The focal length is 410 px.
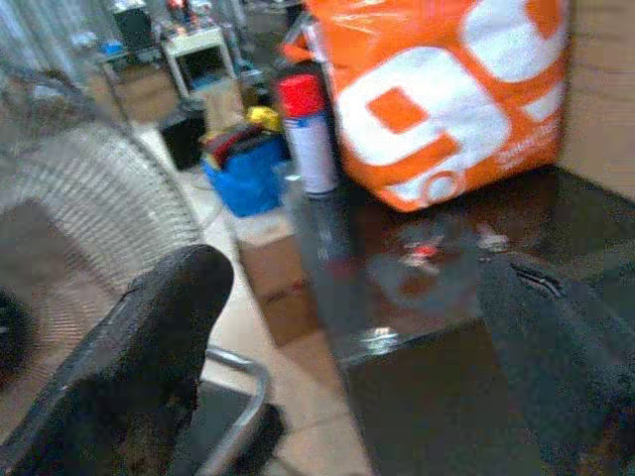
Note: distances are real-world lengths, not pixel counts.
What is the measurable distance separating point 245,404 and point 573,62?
2.159ft

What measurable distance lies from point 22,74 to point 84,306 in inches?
9.06

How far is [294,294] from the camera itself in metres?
1.104

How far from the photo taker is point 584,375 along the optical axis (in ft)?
0.205

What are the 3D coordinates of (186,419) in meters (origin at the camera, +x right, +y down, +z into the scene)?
(-0.026, 0.035, 0.075)

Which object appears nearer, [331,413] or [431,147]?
[431,147]

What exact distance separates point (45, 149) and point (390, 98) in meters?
0.396

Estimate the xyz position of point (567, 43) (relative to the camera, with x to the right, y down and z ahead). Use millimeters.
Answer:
(333, -264, 539)

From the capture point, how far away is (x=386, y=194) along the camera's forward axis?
0.597 meters

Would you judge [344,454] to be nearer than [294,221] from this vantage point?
No

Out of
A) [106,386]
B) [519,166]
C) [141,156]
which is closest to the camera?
[106,386]

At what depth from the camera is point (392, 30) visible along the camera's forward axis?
0.483 m

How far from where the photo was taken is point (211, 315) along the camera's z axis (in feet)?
0.292

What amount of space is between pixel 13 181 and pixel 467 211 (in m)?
0.538

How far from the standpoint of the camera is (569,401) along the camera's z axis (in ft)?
0.215

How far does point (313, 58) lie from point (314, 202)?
23.8cm

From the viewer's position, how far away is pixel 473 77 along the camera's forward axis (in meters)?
0.504

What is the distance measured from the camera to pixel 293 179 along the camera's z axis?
0.788m

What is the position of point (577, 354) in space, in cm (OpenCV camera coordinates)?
(4.1, 1.9, 6.4)

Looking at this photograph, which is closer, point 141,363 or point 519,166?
point 141,363

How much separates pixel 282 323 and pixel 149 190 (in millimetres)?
769

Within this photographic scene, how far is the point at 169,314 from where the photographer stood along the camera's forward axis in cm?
7.1

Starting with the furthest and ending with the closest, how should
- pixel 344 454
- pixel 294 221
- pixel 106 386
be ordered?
pixel 344 454, pixel 294 221, pixel 106 386
